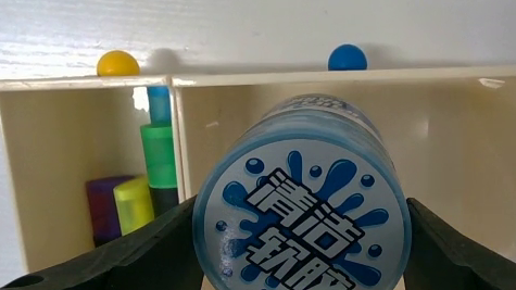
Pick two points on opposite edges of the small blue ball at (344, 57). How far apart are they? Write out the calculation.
True span ≈ 1.7 cm
Edges: (329, 57), (365, 57)
Apparent span = 365 − 329 = 36 px
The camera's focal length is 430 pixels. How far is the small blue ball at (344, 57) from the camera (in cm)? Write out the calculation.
Depth = focal length × true span / apparent span = 430 × 1.7 / 36 = 20.3 cm
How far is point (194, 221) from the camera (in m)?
0.12
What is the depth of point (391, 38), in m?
0.24
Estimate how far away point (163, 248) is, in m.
0.10
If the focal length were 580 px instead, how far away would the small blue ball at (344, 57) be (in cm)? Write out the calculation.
Depth = focal length × true span / apparent span = 580 × 1.7 / 36 = 27.4 cm
